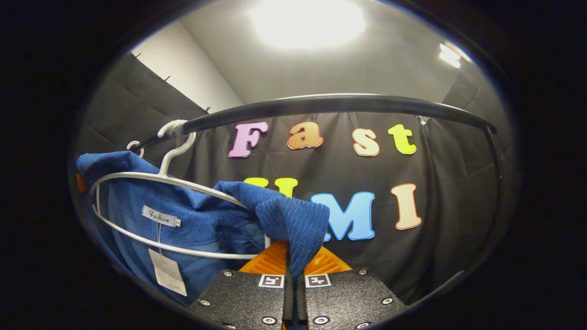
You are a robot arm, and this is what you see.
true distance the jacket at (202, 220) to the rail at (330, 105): 18 cm
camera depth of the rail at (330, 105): 10 cm
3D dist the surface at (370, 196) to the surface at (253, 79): 257 cm
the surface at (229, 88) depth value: 217 cm
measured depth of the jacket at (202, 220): 14 cm
